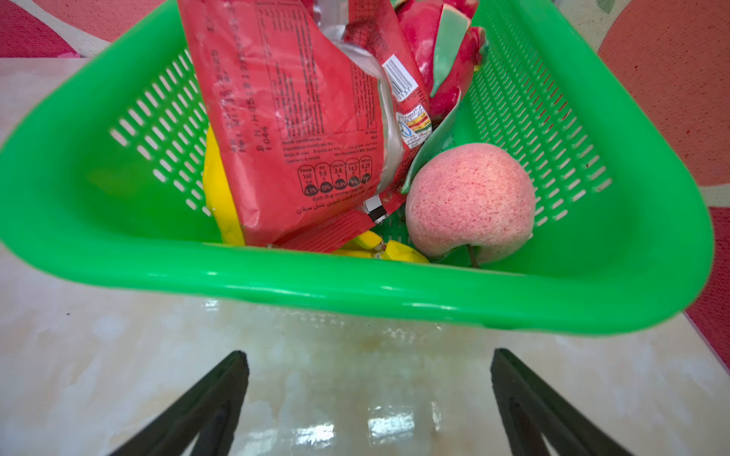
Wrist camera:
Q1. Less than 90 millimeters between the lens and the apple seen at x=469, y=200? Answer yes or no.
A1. no

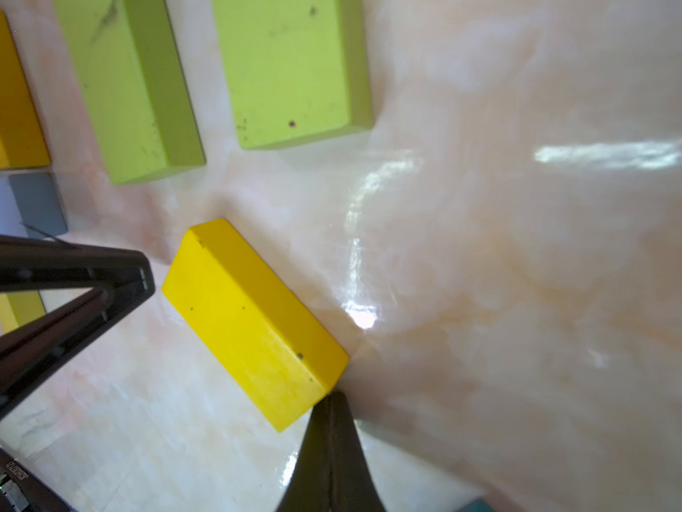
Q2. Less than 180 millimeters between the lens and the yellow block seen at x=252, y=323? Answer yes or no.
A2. yes

